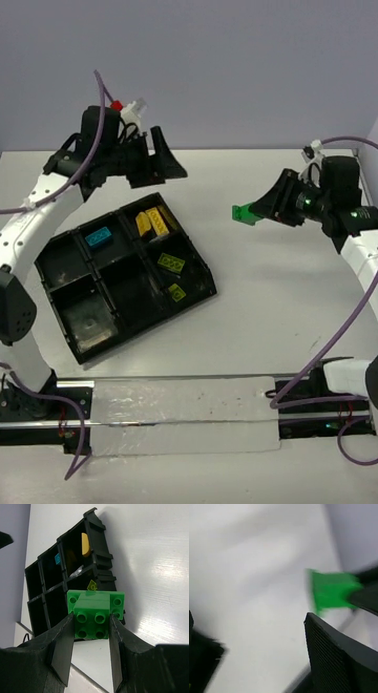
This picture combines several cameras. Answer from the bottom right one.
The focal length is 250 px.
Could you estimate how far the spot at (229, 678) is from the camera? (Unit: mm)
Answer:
469 mm
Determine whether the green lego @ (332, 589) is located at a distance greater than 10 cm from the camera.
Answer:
Yep
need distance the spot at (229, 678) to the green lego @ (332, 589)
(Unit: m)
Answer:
0.292 m
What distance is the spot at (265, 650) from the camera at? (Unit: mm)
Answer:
534 mm
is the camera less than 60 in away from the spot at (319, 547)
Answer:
Yep
